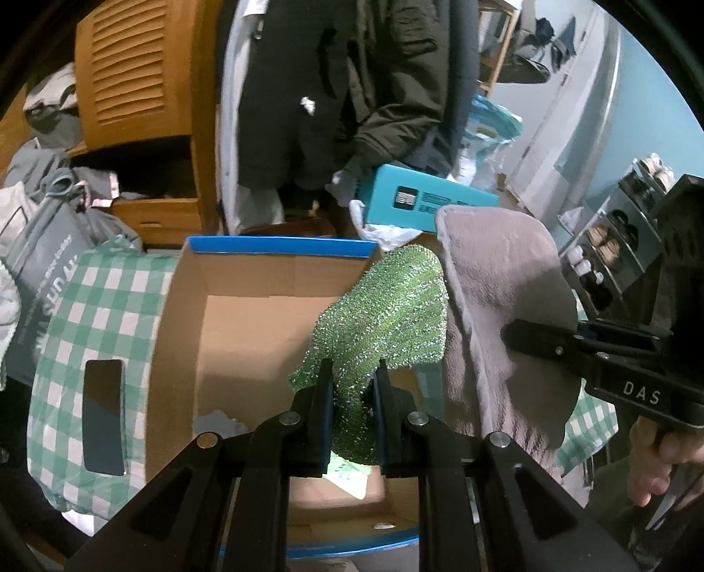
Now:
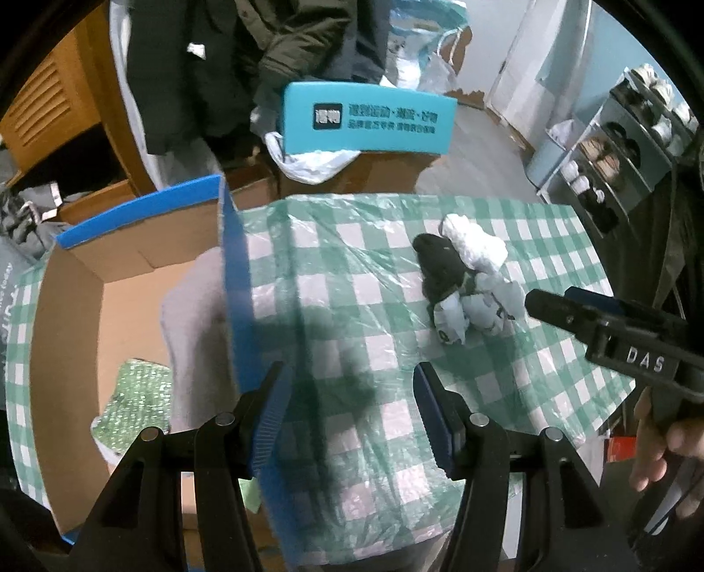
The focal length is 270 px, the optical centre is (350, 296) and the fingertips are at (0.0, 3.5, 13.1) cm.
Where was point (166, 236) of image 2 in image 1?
[302, 273]
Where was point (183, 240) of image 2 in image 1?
[311, 280]
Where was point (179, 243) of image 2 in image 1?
[306, 281]
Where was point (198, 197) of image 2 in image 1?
[352, 252]
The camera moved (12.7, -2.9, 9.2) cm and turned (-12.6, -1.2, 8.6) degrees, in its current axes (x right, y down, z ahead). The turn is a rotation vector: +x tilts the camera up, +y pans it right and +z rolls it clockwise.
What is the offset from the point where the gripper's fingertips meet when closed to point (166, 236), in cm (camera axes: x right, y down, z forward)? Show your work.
Same point in image 1: (302, 273)
Lens distortion: too large to triangulate
Depth by eye ≈ 22.4 cm
Right of the camera ≈ -18.8 cm
Down from the camera ≈ -6.1 cm
From the fingertips = (right, down, depth) − fingertips = (-18.8, -6.1, 22.4) − (0.0, 3.5, 13.1) = (-18.8, -9.6, 9.3) cm
Between the fingers? no
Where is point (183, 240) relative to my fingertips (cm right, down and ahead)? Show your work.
Same point in image 1: (311, 280)
Lens distortion: too large to triangulate
Depth by eye ≈ 24.0 cm
Right of the camera ≈ -17.6 cm
Down from the camera ≈ -5.9 cm
From the fingertips = (right, down, depth) − fingertips = (-17.6, -5.9, 24.0) − (0.0, 3.5, 13.1) = (-17.6, -9.4, 10.9) cm
Between the fingers? no
